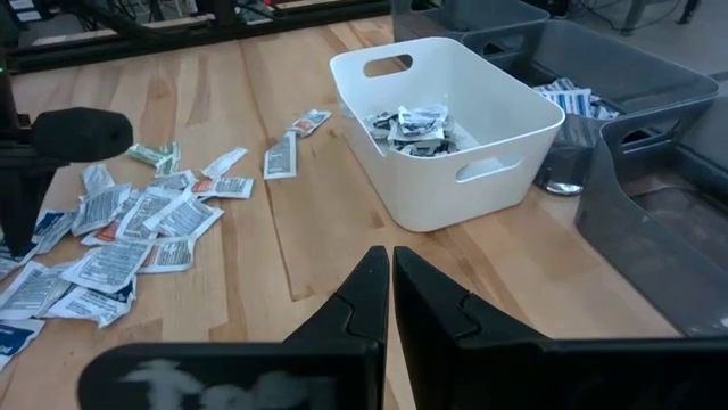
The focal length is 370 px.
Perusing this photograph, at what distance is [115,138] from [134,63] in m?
0.426

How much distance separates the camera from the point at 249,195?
344 millimetres

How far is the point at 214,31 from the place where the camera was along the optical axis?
2.131 feet

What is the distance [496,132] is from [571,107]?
0.091 m

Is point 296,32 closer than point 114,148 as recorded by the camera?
No

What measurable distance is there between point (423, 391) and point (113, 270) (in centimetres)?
28.2

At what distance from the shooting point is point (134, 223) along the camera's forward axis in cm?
31.3

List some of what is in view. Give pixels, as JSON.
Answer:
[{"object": "white bin", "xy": [448, 125]}]

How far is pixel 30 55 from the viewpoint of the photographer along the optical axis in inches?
23.90

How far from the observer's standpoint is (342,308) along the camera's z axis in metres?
0.070

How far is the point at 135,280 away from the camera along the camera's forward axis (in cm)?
27.8

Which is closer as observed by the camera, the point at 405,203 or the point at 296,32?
the point at 405,203

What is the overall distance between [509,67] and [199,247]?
396 millimetres

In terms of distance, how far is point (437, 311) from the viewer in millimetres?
70

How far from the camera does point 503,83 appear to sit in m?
0.327

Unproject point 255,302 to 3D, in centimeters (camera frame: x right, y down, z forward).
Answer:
(-7.5, 6.9, 26.2)

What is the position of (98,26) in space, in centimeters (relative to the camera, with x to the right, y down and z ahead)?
(-48.7, -33.0, 68.1)

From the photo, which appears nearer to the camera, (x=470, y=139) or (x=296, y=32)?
(x=470, y=139)
